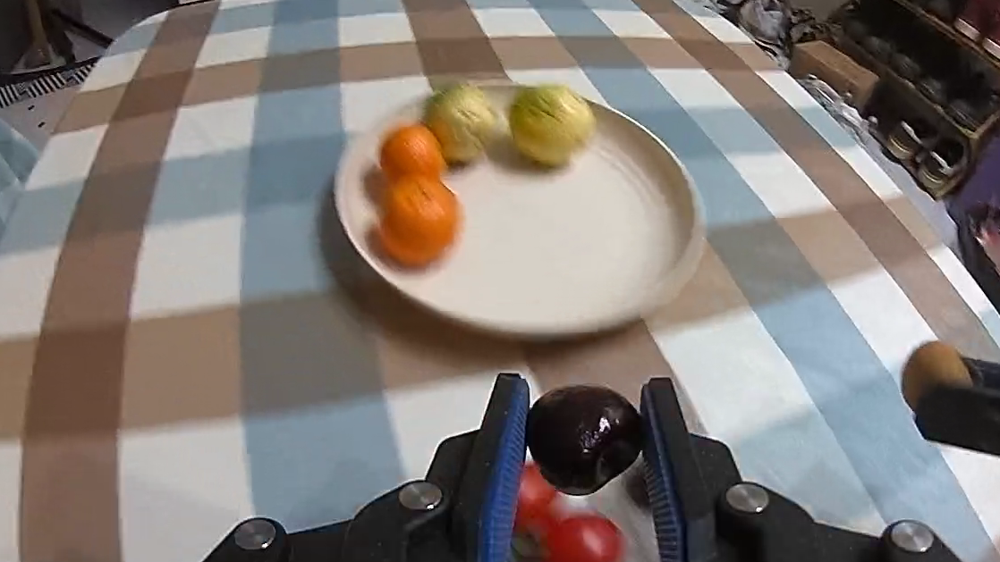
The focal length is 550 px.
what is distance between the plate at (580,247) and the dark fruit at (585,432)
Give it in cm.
It's about 22.2cm.
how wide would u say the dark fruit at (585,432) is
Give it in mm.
I'd estimate 24mm.
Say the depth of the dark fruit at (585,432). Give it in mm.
112mm.
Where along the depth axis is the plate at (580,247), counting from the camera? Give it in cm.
It's 33.1cm away.
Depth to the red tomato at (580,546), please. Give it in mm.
The depth is 187mm.
